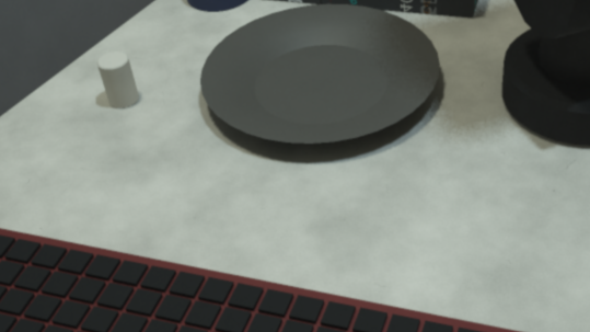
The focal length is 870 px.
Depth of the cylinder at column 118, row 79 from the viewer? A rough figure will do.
Approximately 27in
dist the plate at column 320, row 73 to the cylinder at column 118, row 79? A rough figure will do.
Approximately 6in
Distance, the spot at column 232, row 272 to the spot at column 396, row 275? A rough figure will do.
Approximately 4in
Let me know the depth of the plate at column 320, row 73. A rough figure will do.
Approximately 27in
